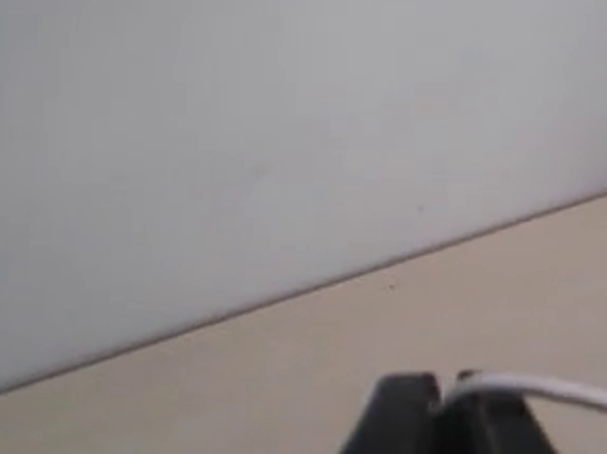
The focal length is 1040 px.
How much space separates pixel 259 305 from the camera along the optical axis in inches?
24.27

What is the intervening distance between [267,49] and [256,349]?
20.6 cm

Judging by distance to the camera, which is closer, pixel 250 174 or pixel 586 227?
pixel 250 174

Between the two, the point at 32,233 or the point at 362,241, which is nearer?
the point at 32,233

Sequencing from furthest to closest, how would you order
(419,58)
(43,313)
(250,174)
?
(43,313) → (250,174) → (419,58)

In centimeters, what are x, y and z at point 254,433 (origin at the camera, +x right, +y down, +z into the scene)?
(-2.5, 11.0, 57.2)

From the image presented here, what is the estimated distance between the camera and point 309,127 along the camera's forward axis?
50.3cm

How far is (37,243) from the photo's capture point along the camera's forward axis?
531 mm

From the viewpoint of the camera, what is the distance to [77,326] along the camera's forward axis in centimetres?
59.1

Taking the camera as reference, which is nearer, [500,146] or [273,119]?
[273,119]

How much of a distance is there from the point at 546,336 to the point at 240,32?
257 mm

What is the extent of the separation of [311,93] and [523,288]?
193 millimetres

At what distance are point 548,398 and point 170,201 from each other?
0.21 m

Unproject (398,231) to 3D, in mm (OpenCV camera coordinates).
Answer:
(54, 3, 593)

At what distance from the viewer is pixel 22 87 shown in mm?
444

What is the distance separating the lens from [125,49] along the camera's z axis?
17.25 inches

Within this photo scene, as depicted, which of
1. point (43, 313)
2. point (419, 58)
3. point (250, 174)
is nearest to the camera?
point (419, 58)

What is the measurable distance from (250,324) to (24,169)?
173mm

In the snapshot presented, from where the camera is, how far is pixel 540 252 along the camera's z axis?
60.6cm

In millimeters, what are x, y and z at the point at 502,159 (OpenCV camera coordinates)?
(108, -37, 559)

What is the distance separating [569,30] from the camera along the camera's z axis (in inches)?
19.02

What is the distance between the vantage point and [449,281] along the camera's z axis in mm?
604

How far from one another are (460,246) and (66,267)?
0.723 ft
